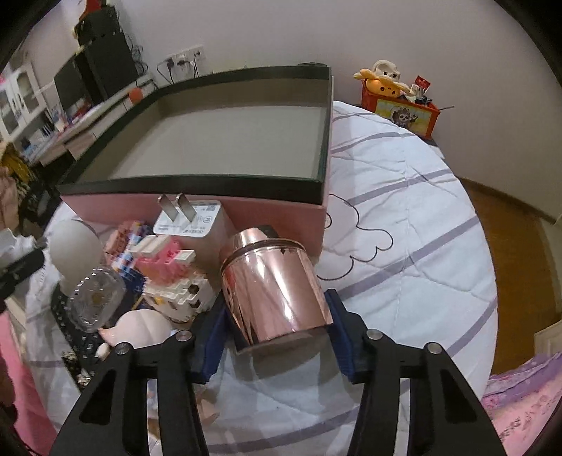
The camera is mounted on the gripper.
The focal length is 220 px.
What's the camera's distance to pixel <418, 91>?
25.5 inches
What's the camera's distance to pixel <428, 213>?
5.5 inches
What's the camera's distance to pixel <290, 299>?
3.3 inches
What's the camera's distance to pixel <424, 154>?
7.0 inches
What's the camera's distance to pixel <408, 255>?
4.9 inches
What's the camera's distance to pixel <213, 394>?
3.6 inches
